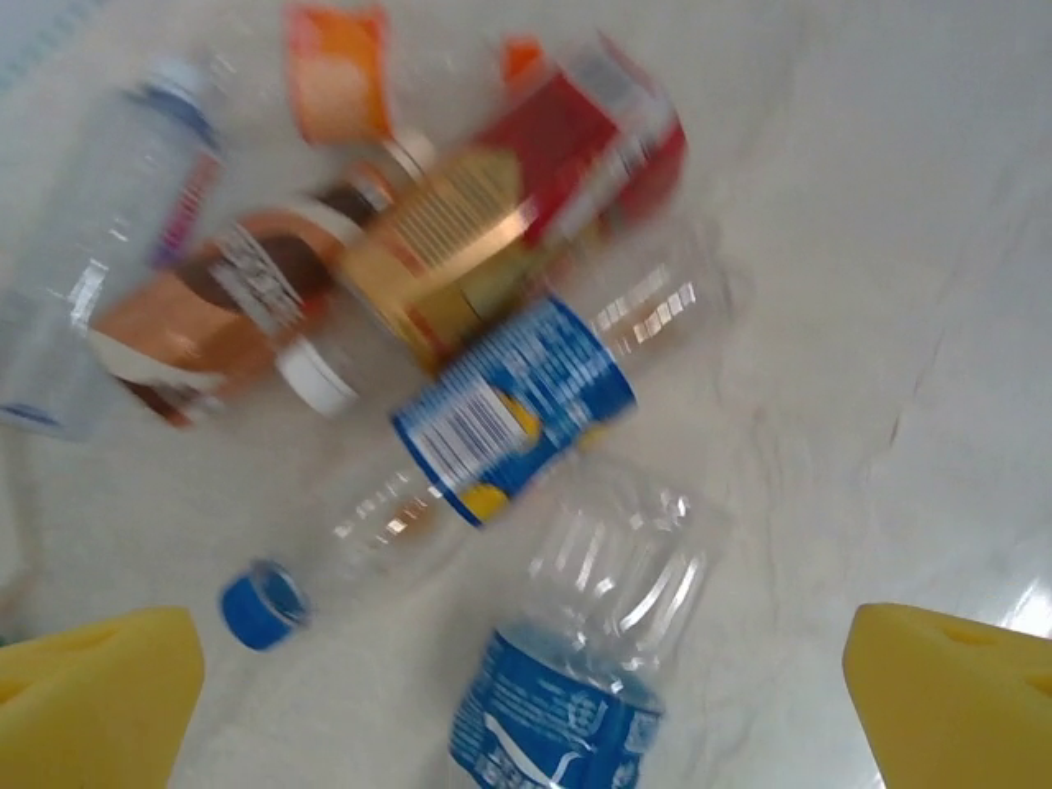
The close bottle at <553, 373> sits 22.7 cm from the camera.
The close bottle at <553, 373> is approximately 5.2 cm in width.
The image puts the brown-labelled bottle at <206, 327> at a depth of 25.0 cm.
The longest measurement of the close bottle at <553, 373> is around 24.9 cm.
